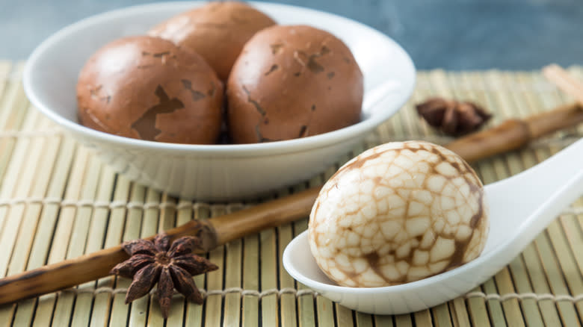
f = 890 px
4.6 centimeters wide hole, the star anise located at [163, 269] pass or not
yes

